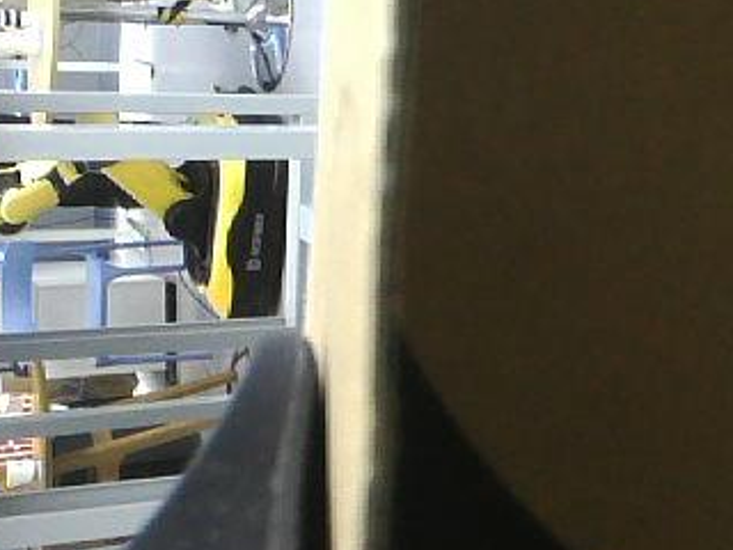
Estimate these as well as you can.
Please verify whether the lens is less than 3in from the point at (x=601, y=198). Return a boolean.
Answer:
False
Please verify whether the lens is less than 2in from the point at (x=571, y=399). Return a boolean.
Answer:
False
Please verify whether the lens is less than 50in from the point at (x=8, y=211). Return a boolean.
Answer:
False
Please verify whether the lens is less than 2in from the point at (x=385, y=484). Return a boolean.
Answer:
False
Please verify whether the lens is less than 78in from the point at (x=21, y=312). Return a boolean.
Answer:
False
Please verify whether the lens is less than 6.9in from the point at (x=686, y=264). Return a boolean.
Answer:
True
